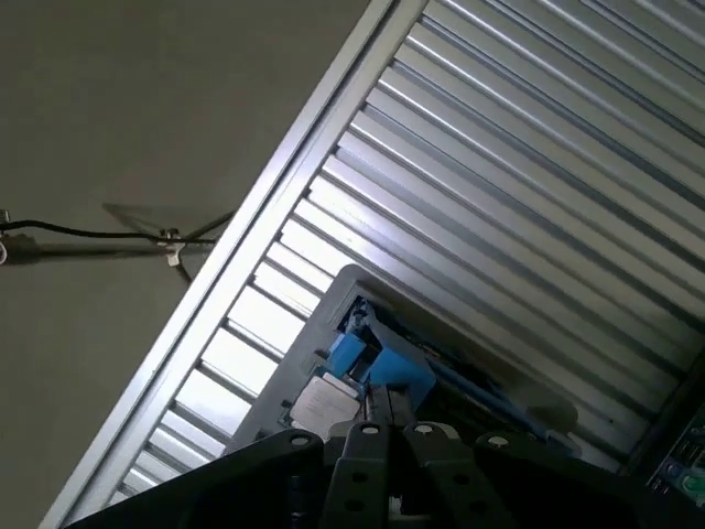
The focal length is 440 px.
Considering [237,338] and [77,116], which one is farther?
[77,116]

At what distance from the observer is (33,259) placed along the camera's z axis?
1.146m

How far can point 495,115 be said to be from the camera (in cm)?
33.5

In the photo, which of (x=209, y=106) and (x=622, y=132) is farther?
(x=209, y=106)

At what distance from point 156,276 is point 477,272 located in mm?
1000

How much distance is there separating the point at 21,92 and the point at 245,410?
4.047 ft

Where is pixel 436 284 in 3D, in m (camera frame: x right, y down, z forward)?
(0.066, 0.011, 0.339)

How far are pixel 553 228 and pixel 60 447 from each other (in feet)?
4.442

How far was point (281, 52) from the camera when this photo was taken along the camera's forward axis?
110.0cm

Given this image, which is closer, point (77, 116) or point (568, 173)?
point (568, 173)

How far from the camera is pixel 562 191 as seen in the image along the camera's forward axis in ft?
1.097

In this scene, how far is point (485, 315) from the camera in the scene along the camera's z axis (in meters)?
0.338

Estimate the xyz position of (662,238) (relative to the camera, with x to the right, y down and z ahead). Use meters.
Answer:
(0.240, -0.025, 0.333)

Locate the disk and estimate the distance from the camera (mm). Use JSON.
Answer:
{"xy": [377, 364], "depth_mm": 184}

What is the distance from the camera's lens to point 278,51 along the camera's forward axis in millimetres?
1100

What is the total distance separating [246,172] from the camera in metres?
1.106

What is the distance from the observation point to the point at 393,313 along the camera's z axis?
33.3 centimetres

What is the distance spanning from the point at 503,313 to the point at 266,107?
3.107 feet
